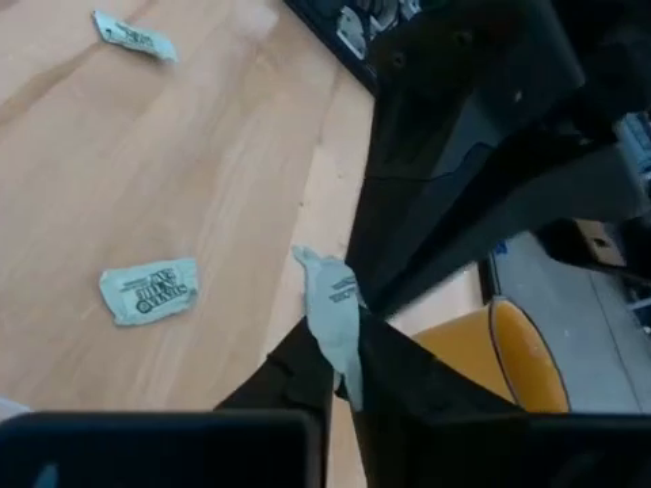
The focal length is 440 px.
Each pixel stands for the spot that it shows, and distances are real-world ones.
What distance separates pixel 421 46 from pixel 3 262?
0.625ft

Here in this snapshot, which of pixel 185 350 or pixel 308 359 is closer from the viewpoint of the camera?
pixel 308 359

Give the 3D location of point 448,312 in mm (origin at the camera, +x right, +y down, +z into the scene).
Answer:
(131, 74, 484)

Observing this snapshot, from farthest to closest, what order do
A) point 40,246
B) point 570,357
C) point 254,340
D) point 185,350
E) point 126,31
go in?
point 570,357
point 126,31
point 254,340
point 185,350
point 40,246

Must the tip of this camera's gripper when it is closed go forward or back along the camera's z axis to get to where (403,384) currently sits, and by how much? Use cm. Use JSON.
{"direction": "back", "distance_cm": 4.2}

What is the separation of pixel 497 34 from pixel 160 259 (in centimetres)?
20.4

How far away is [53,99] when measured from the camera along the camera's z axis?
238 mm

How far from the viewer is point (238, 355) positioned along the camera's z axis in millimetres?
256

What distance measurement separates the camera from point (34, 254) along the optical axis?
0.195 meters

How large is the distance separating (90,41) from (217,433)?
0.319 m

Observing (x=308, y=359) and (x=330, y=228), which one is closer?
(x=308, y=359)

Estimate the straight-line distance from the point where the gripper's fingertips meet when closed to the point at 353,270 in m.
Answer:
0.016

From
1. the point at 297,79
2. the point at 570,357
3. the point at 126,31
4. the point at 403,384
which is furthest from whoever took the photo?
the point at 570,357

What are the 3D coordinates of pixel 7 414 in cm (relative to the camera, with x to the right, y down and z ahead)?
(-12.5, 6.7, 16.2)

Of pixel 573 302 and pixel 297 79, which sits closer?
pixel 297 79

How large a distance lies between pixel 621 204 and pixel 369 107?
1.566ft

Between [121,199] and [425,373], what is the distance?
22.2 cm

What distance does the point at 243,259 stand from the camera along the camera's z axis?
0.965 feet

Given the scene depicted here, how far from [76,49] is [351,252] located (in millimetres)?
252

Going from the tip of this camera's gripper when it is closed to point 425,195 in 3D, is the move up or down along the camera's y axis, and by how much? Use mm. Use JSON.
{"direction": "up", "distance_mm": 31}

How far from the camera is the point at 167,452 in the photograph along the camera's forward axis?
0.114 ft

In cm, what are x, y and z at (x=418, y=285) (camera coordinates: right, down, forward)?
(2.5, 1.1, 12.2)

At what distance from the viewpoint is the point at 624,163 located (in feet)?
0.406

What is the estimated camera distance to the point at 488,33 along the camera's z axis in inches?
4.08

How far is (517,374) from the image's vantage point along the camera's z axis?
36.3 cm

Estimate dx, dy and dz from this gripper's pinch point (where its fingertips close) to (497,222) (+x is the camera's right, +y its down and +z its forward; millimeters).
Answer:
(44, -25, 14)

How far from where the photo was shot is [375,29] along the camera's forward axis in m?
0.589
